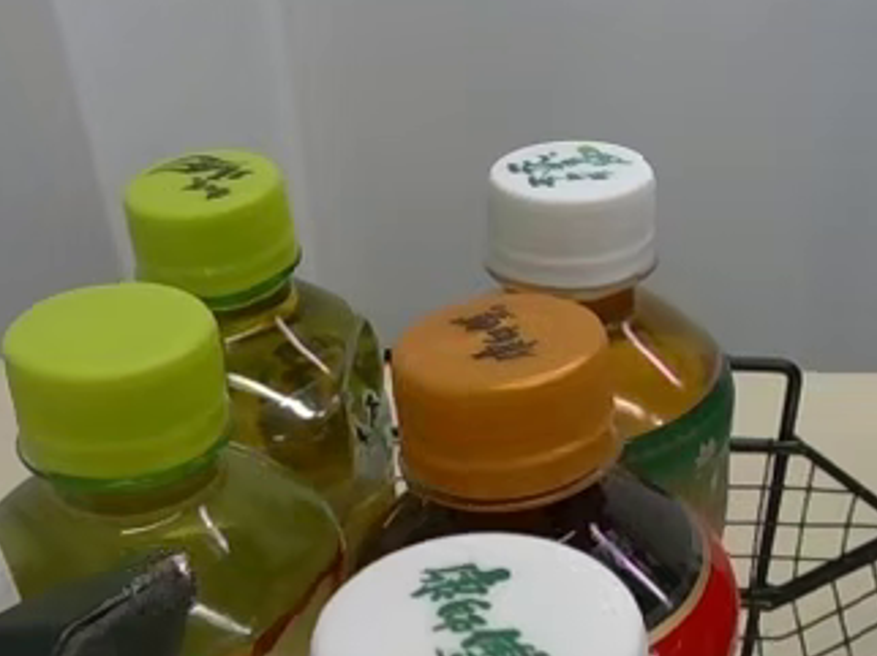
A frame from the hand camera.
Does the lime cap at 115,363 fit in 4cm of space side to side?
yes
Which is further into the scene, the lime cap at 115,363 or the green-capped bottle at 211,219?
green-capped bottle
